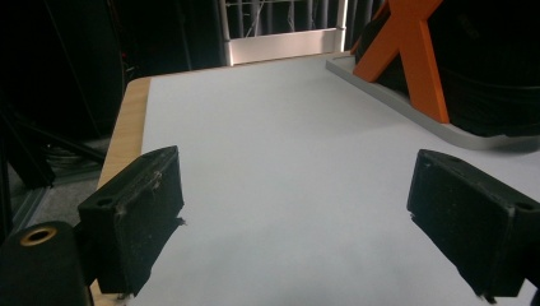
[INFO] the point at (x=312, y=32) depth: 72 inches
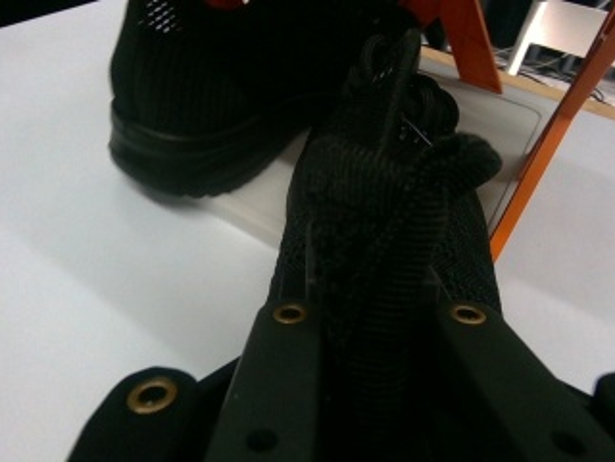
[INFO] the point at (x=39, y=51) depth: 15 inches
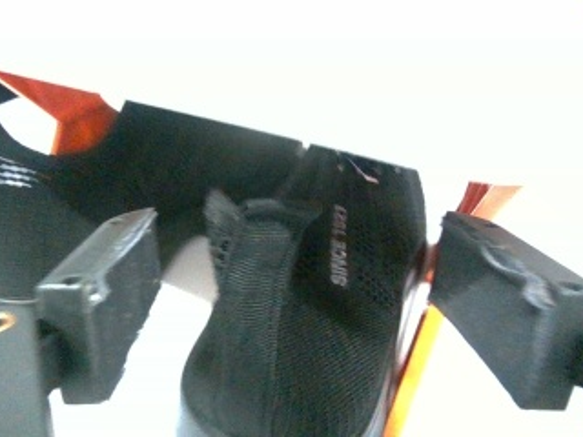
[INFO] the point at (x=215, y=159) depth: 10 inches
